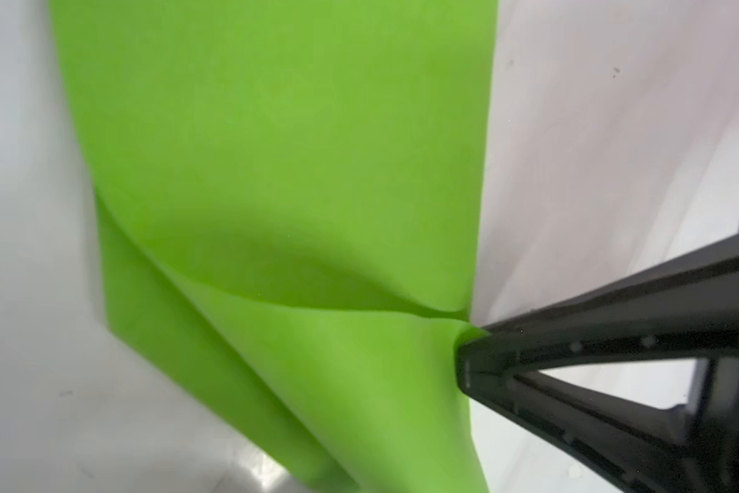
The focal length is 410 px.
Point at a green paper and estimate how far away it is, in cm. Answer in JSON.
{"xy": [276, 77], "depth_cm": 8.5}
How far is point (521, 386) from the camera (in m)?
0.117
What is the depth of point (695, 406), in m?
0.107
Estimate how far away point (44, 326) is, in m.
0.075
